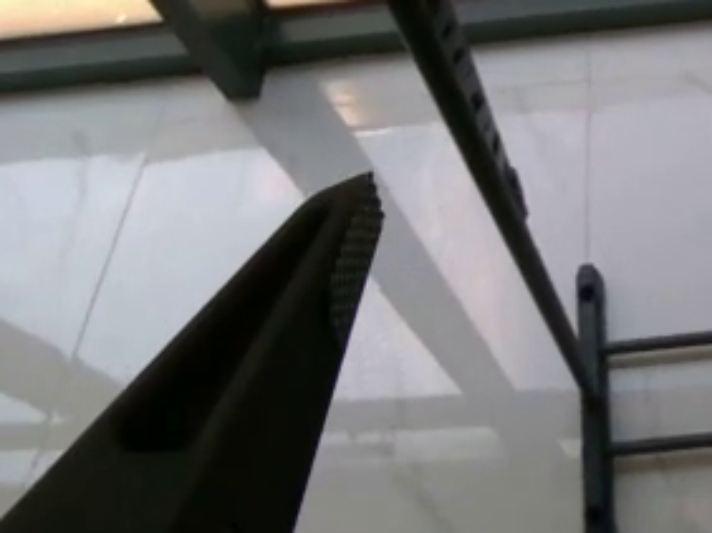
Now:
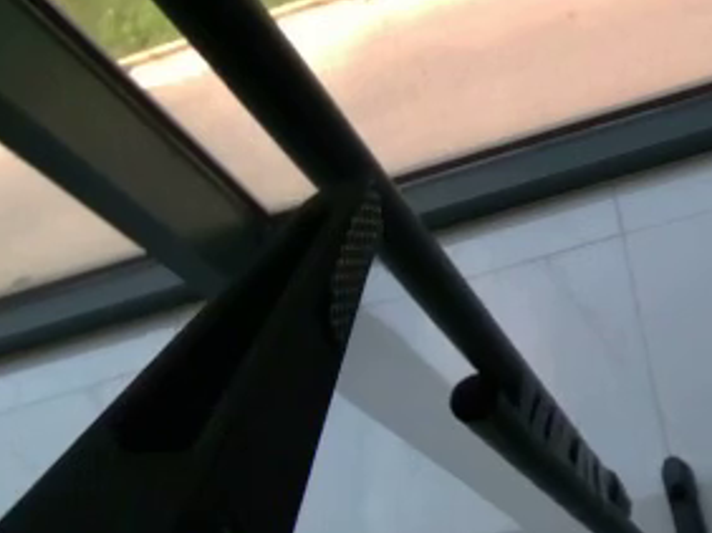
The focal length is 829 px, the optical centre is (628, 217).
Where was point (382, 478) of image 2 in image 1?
hidden
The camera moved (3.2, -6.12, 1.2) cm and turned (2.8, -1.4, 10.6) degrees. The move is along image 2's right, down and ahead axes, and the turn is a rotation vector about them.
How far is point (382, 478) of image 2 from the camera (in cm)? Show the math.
In image 1: hidden, so can't triangulate
Estimated depth ≈ 87.9 cm
